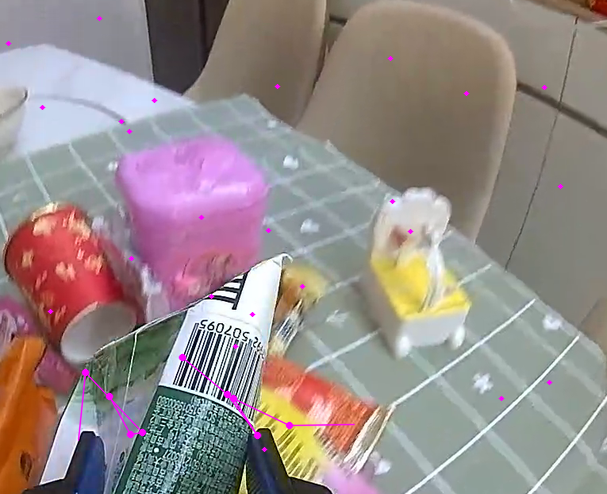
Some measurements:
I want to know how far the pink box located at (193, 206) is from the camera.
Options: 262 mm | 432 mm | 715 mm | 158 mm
262 mm
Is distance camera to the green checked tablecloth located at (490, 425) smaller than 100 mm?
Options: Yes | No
No
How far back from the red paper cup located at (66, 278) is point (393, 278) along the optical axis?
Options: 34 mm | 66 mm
66 mm
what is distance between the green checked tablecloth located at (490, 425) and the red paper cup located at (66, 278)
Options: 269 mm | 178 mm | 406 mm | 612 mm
269 mm
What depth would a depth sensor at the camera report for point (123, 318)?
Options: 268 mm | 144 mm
268 mm
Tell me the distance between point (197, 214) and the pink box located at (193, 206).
5 mm
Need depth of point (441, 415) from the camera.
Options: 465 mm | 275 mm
275 mm
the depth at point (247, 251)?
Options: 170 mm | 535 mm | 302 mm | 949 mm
302 mm
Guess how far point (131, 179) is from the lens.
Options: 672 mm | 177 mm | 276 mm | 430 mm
276 mm
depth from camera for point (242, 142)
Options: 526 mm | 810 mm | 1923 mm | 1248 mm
526 mm
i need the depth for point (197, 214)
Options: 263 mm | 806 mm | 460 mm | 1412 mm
263 mm
